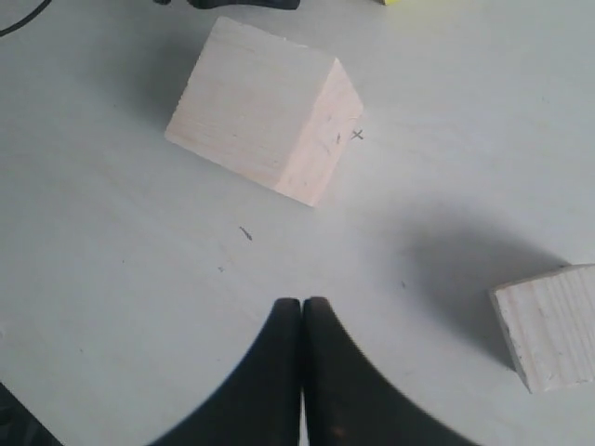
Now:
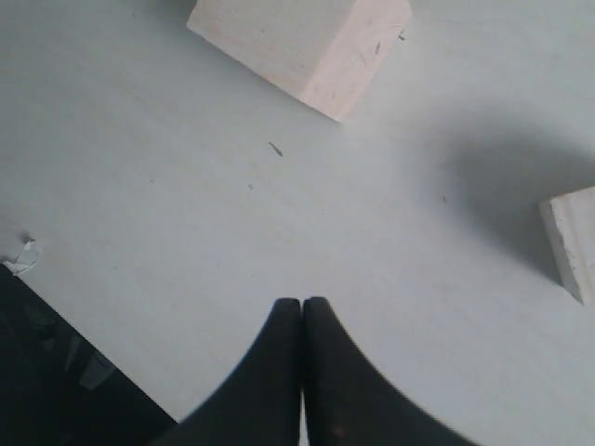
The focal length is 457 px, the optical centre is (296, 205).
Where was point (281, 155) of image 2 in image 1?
[250, 239]
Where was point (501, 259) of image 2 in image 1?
[458, 345]
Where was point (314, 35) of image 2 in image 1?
[281, 139]
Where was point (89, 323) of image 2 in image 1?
[48, 409]
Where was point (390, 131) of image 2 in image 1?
[352, 219]
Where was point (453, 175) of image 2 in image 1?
[410, 262]
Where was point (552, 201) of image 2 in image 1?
[496, 292]
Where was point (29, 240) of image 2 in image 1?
out of view
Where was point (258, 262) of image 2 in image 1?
[226, 345]
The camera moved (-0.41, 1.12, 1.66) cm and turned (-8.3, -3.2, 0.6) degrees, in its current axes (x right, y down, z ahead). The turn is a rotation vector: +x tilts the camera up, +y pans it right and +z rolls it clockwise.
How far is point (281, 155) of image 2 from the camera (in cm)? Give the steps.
Match in image 1: (250, 239)
Lens distortion: small
Without the rotation = (250, 239) rotated by (8.3, 3.2, -0.6) degrees = (276, 173)
Disparity in y = 173 − 155 = 18 px
Pixels from centre = 173 − 205 = -32 px
Depth = (focal length × move down − pixels from centre × move ahead) / disparity = (457 × 1.12 − (-32) × 1.66) / 18 = (511.84 − (-53.12)) / 18 = 564.96 / 18 = 31.4 cm
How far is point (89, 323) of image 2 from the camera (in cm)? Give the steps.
Match in image 1: (48, 409)
Lens distortion: small
Without the rotation = (48, 409) rotated by (8.3, 3.2, -0.6) degrees = (93, 332)
Disparity in y = 332 − 323 = 9 px, too small to triangulate
Estimated depth ≈ 38.8 cm
